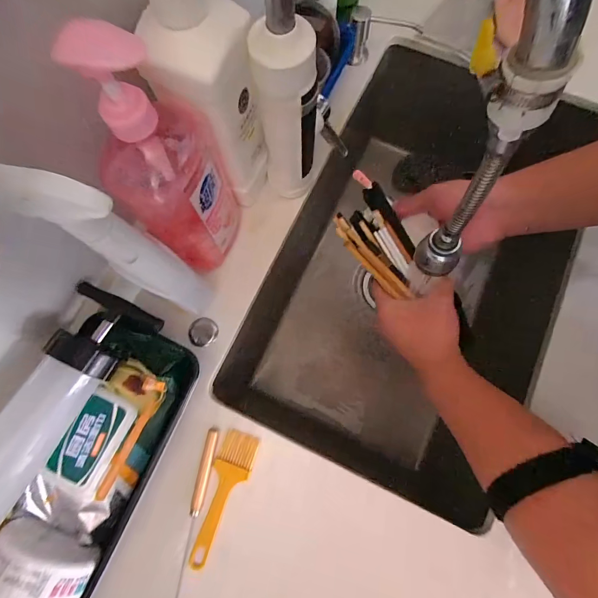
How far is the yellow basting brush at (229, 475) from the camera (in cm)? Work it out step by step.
Opposite edges: (237, 429), (198, 569)
Physical size across the line of sight ≈ 16.1 cm
Apparent size = √((237 - 198)² + (569 - 429)²) = 145 px
Focal length ≈ 340 px
Distance = focal length · physical size / apparent size = 340 · 16.1 / 145 = 37.8 cm
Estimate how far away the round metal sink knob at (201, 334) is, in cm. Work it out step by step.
Opposite edges: (187, 332), (218, 332)
Physical size across the line of sight ≈ 3.9 cm
Apparent size = 218 - 187 = 31 px
Distance = focal length · physical size / apparent size = 340 · 3.9 / 31 = 42.8 cm
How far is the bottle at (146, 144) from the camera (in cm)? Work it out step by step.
Opposite edges: (58, 33), (227, 253)
Physical size across the line of sight ≈ 25.3 cm
Apparent size = √((227 - 58)² + (253 - 33)²) = 277 px
Distance = focal length · physical size / apparent size = 340 · 25.3 / 277 = 31.1 cm
